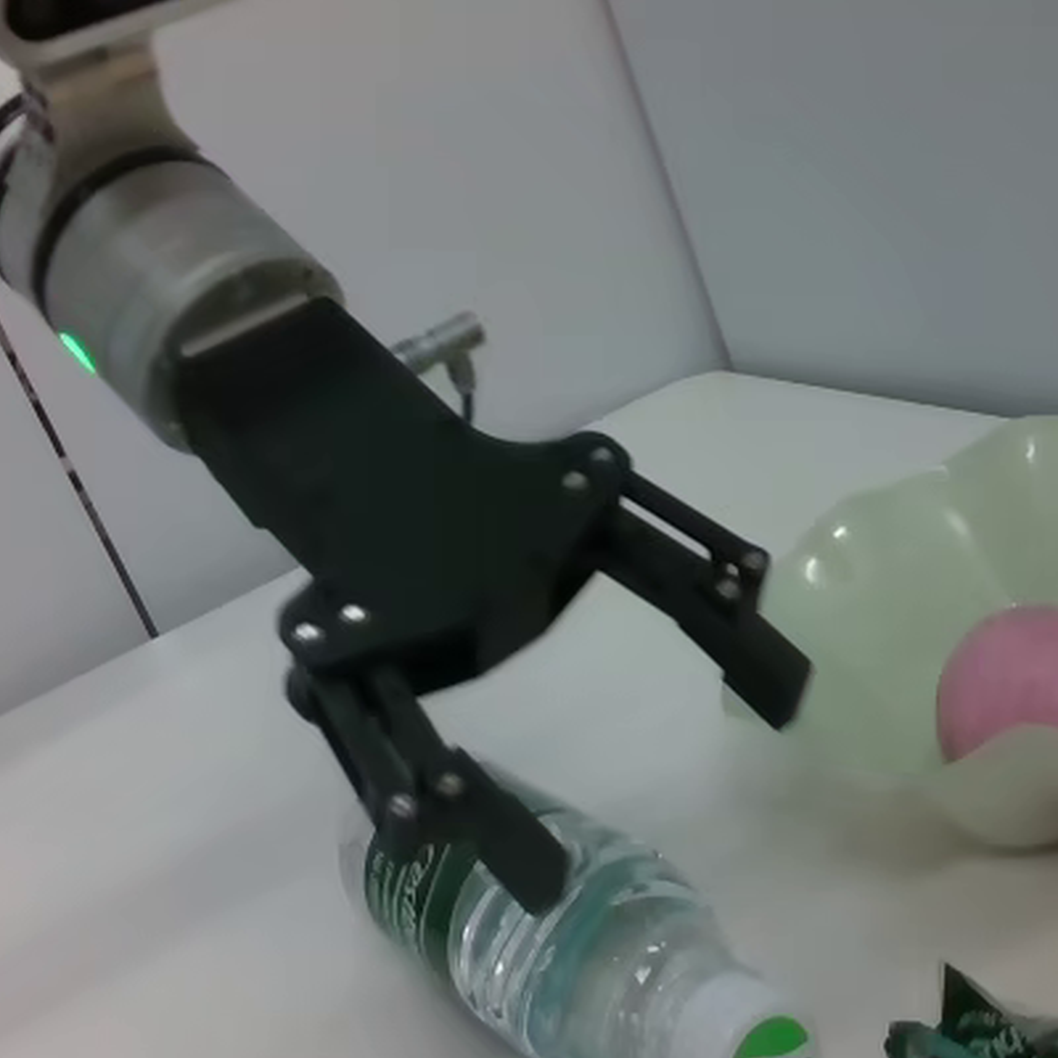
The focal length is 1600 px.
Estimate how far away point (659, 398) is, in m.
0.945
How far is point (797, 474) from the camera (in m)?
0.758
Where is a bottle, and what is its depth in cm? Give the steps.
Position in the image: (617, 990)
Edge pixels: (509, 1043), (671, 865)
Size in pixels = √((671 - 509)² + (1043 - 865)²) = 241 px
Real size ≈ 5.9 cm
Distance from the camera = focal length · real size / size in pixels = 1600 · 5.9 / 241 = 39.2 cm
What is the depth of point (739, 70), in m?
0.812
